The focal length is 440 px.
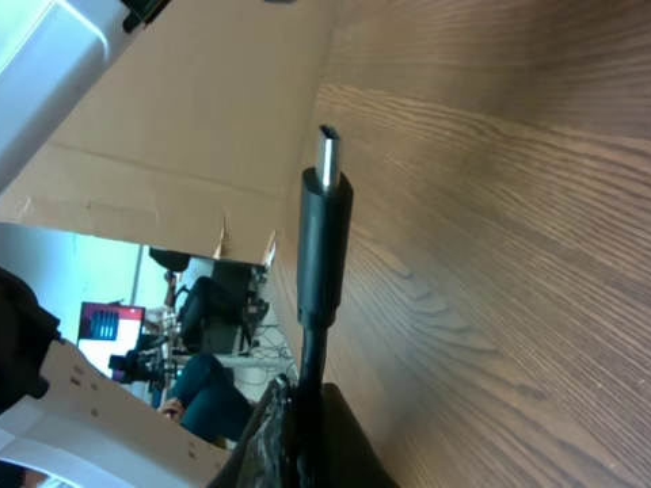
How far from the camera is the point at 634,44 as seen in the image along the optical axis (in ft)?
0.877

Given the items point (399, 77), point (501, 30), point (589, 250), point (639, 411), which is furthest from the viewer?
point (399, 77)

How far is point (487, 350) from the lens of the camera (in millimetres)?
339

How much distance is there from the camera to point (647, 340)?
0.236 metres

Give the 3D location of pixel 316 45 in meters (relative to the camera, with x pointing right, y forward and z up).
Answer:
(-0.016, 0.782, 0.355)

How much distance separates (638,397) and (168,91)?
2.439ft

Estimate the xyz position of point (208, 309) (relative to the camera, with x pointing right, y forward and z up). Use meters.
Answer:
(-0.957, 3.570, -0.535)

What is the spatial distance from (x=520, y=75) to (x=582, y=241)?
5.94 inches

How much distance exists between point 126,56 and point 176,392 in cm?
180.9

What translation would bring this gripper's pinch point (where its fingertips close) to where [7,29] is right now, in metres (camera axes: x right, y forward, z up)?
(-0.130, 0.083, 0.124)

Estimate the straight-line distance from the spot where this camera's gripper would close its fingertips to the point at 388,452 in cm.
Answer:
38.8

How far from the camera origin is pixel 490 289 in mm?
345

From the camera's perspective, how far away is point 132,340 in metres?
2.779

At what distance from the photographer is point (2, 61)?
18.1 centimetres

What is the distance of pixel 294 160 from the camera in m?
0.848

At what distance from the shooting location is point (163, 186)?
0.790 meters

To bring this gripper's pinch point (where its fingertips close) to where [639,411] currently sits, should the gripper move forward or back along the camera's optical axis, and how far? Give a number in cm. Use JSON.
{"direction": "forward", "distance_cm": 14.0}

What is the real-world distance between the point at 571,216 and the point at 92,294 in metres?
3.781

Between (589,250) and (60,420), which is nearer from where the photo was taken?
(60,420)

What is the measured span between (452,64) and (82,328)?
9.373 feet

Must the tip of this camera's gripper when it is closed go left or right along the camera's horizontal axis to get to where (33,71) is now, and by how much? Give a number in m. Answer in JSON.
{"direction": "left", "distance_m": 0.124}

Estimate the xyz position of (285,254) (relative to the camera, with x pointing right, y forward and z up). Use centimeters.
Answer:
(-7.6, 83.3, -1.9)

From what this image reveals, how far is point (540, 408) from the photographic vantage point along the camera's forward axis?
28.9 centimetres

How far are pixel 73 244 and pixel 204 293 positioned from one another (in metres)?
1.062

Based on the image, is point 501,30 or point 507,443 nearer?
point 507,443

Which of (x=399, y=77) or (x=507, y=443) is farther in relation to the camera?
(x=399, y=77)

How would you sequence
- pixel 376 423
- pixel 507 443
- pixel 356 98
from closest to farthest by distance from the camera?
pixel 507 443
pixel 376 423
pixel 356 98
